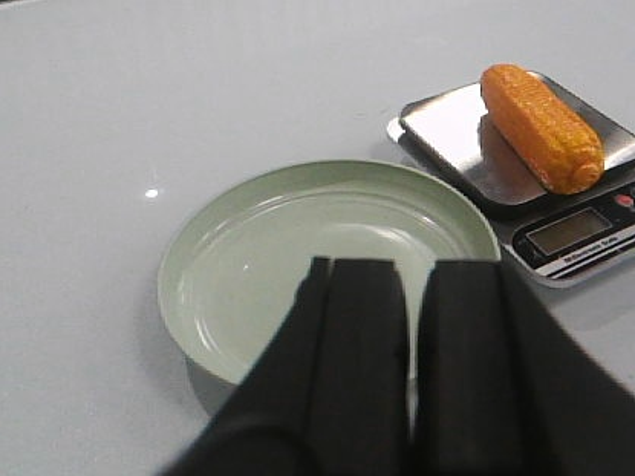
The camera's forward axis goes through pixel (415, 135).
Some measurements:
Question: How is the corn positioned relative to the camera? Give its x, y, z in cm, where the axes are x forward, y left, z up.
Answer: (47.1, -8.1, 0.2)

